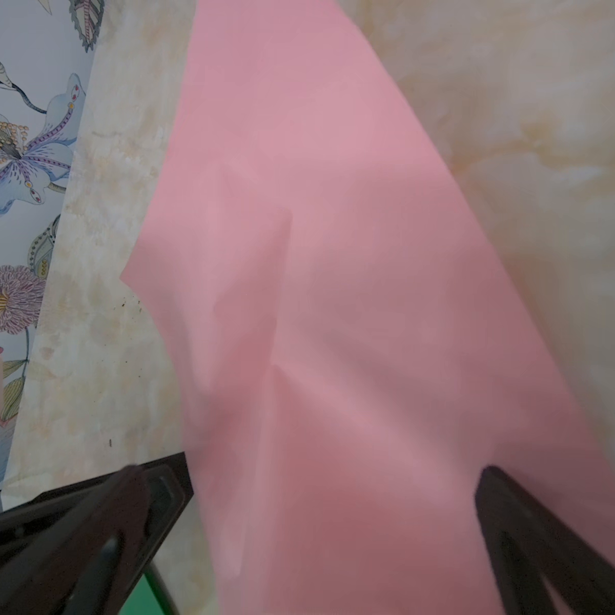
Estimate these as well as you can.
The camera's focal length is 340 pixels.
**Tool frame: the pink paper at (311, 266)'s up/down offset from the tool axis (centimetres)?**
3.8 up

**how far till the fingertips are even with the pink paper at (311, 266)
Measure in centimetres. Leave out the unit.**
6.1

